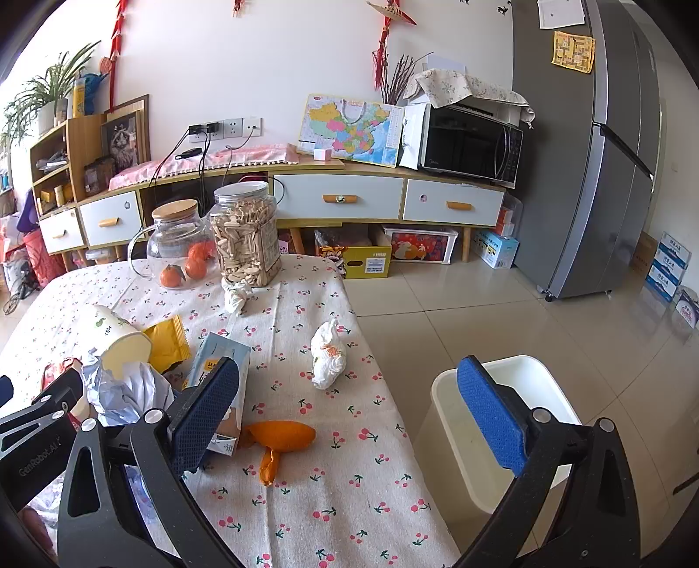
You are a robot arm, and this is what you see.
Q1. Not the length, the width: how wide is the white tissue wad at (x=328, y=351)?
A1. 4 cm

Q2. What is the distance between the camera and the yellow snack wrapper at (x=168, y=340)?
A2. 23 cm

